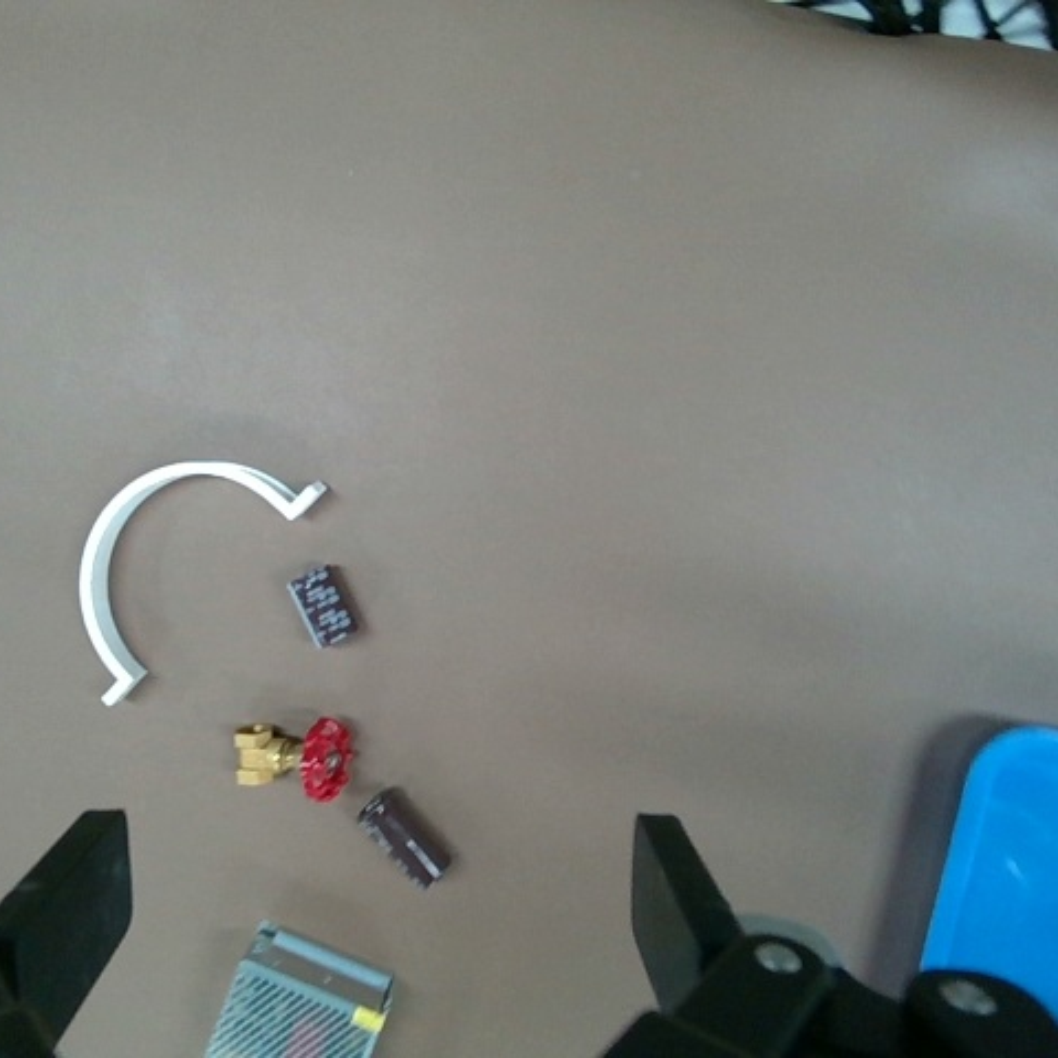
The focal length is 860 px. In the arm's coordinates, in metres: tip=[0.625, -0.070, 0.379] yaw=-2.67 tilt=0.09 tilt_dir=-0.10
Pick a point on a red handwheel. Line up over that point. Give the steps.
Red handwheel: pixel (327, 754)
Where the gripper would land: (467, 612)
Gap right in the image ≈ -0.086 m
Gap up in the image ≈ -0.083 m
Image right, in the arm's axes = (cos(yaw), sin(yaw)) = (cos(-2.67), sin(-2.67)) = (-0.891, -0.454)
Image up, in the arm's axes = (-sin(yaw), cos(yaw)) = (0.454, -0.891)
Move = gap right * image right + gap up * image up = -0.086 * (-0.891, -0.454) + (-0.083) * (0.454, -0.891) = (0.039, 0.113) m
Target = tip + move = (0.625, -0.070) + (0.039, 0.113) = (0.664, 0.043) m
Distance to move = sqrt(0.039^2 + 0.113^2) = 0.120 m
Lined up to begin with (within 0.02 m)? 0.120 >= 0.02, so no
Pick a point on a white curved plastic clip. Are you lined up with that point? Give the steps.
White curved plastic clip: pixel (292, 505)
Where the gripper would land: (467, 612)
Gap right in the image ≈ -0.106 m
Gap up in the image ≈ 0.071 m
Image right, in the arm's axes = (cos(yaw), sin(yaw)) = (cos(-2.67), sin(-2.67)) = (-0.891, -0.454)
Image up, in the arm's axes = (-sin(yaw), cos(yaw)) = (0.454, -0.891)
Move = gap right * image right + gap up * image up = -0.106 * (-0.891, -0.454) + 0.071 * (0.454, -0.891) = (0.127, -0.015) m
Target = tip + move = (0.625, -0.070) + (0.127, -0.015) = (0.752, -0.085) m
Distance to move = sqrt(0.127^2 + (-0.015)^2) = 0.128 m
Lined up (within 0.02 m)? 0.128 >= 0.02, so no
